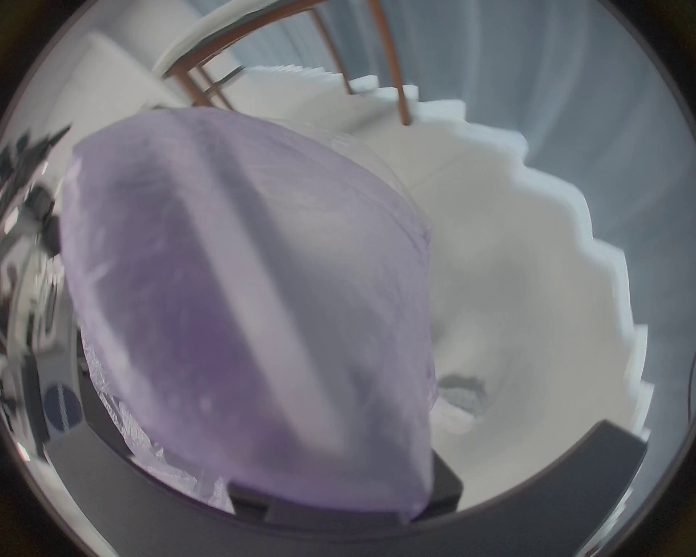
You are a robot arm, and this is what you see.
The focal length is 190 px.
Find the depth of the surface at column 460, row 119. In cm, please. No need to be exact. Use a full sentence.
The estimated depth of the surface at column 460, row 119 from the camera is 37 cm.
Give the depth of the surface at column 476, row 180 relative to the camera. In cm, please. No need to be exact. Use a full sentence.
The camera is separated from the surface at column 476, row 180 by 33 cm.
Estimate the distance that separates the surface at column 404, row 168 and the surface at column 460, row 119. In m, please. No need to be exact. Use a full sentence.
The direct distance between the surface at column 404, row 168 and the surface at column 460, row 119 works out to 0.25 m.
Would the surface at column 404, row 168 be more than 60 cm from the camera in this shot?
nope
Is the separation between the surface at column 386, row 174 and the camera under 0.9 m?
yep
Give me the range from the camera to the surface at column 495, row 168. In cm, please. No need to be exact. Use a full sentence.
The surface at column 495, row 168 sits 32 cm from the camera.
